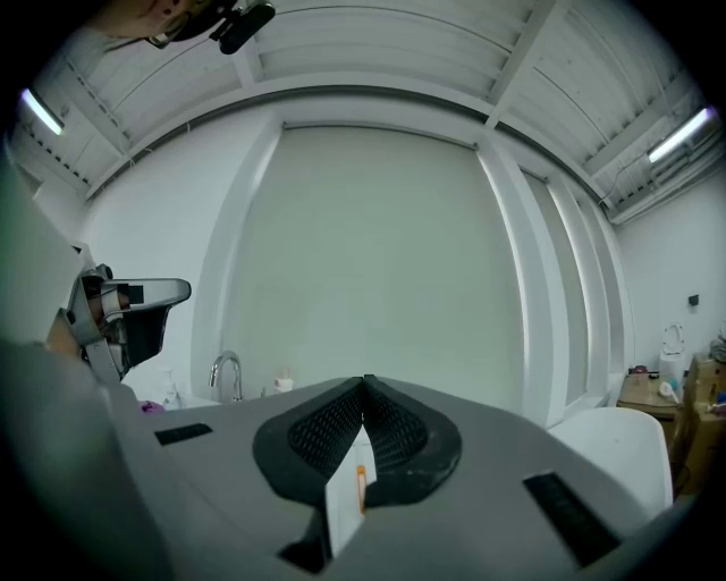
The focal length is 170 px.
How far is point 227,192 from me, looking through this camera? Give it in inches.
22.7 inches
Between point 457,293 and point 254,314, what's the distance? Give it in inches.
34.6 inches
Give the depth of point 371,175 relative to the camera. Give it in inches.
32.7 inches
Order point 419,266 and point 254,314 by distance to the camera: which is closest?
point 254,314
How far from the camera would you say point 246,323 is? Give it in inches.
24.3 inches
